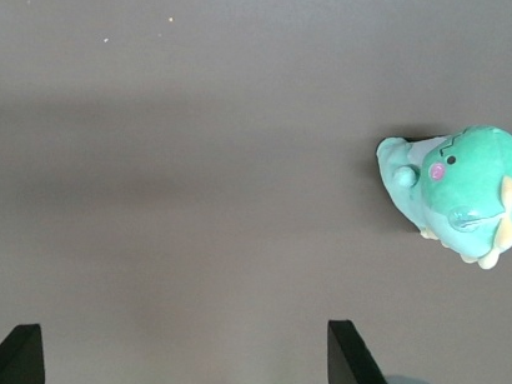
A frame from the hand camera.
the green dinosaur plush sideways correction: right by 9.2 inches
TCP approach distance the green dinosaur plush: 10.4 inches
